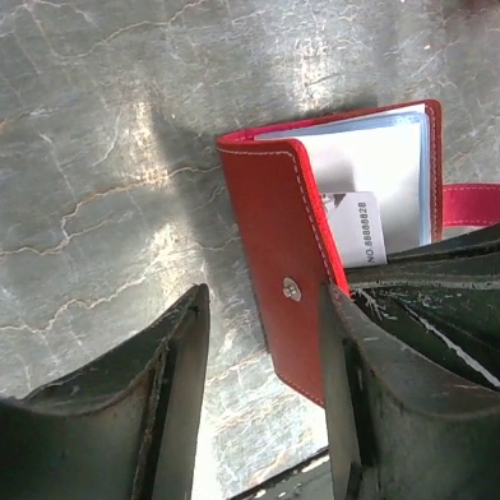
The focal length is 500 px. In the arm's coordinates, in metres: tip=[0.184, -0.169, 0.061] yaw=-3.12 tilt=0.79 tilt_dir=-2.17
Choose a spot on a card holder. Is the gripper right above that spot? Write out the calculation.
Card holder: pixel (291, 251)
Going straight down, the gripper lands at: (192, 254)
Offset right in the picture: about 0.019 m
Offset up in the picture: about 0.009 m
Picture right, in the arm's axes = (cos(yaw), sin(yaw)) = (cos(-3.12), sin(-3.12)) = (-1.000, -0.022)
Picture up, in the arm's axes = (-sin(yaw), cos(yaw)) = (0.022, -1.000)
Move = offset right * picture right + offset up * picture up = 0.019 * (-1.000, -0.022) + 0.009 * (0.022, -1.000) = (-0.019, -0.009) m
Goal = tip + move = (0.184, -0.169) + (-0.019, -0.009) = (0.165, -0.178) m
Length of the move = sqrt((-0.019)^2 + (-0.009)^2) = 0.021 m
Lined up (within 0.02 m)? 0.021 >= 0.02, so no
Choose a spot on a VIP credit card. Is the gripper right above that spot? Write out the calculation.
VIP credit card: pixel (353, 213)
Going straight down, the gripper lands at: (192, 254)
Offset right in the picture: about 0.044 m
Offset up in the picture: about 0.019 m
Picture right, in the arm's axes = (cos(yaw), sin(yaw)) = (cos(-3.12), sin(-3.12)) = (-1.000, -0.022)
Picture up, in the arm's axes = (-sin(yaw), cos(yaw)) = (0.022, -1.000)
Move = offset right * picture right + offset up * picture up = 0.044 * (-1.000, -0.022) + 0.019 * (0.022, -1.000) = (-0.044, -0.020) m
Goal = tip + move = (0.184, -0.169) + (-0.044, -0.020) = (0.140, -0.189) m
Length of the move = sqrt((-0.044)^2 + (-0.020)^2) = 0.048 m
Lined up (within 0.02 m)? 0.048 >= 0.02, so no
